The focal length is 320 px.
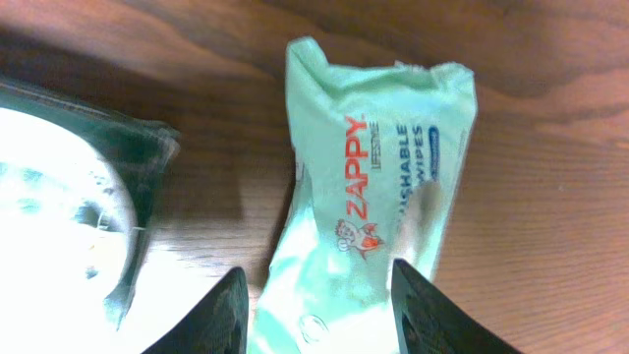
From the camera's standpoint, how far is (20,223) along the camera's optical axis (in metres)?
0.073

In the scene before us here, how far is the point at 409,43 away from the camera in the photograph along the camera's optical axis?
0.126 meters

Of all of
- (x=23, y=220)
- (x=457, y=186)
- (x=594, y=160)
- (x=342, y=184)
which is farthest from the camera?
(x=594, y=160)

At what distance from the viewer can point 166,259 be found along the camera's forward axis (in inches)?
4.36

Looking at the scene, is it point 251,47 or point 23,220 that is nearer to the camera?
point 23,220

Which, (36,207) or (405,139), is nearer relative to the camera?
(36,207)

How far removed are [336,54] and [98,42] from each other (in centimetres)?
7.5

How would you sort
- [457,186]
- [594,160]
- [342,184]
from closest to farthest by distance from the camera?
1. [342,184]
2. [457,186]
3. [594,160]

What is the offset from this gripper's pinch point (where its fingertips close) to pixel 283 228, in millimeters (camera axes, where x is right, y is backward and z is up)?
(-11, -28, 14)

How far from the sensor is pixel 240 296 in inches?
3.38

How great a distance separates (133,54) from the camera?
0.309 feet

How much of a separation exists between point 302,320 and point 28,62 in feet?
0.358

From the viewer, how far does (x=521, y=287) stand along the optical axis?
18.6 centimetres

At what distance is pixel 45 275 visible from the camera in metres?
0.077

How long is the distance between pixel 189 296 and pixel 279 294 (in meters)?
0.036

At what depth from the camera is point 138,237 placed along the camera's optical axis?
0.084m

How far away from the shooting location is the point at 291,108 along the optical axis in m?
0.103

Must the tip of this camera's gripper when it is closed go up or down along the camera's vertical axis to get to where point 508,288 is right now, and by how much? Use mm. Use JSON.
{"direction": "down", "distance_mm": 30}

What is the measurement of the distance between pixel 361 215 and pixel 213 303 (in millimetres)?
52

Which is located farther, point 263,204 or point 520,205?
point 520,205

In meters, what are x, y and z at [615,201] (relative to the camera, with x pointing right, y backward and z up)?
(0.194, -0.201, -0.016)

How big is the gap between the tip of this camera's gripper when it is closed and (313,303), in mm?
11

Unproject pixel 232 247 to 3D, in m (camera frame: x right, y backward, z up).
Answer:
(-0.029, -0.118, -0.027)

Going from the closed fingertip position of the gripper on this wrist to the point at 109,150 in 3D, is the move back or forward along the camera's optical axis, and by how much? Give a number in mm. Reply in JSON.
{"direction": "back", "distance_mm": 19}

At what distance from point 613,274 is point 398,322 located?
227 mm

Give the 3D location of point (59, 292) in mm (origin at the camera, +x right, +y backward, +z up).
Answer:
(-63, -79, -29)

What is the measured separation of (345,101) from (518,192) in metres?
0.121
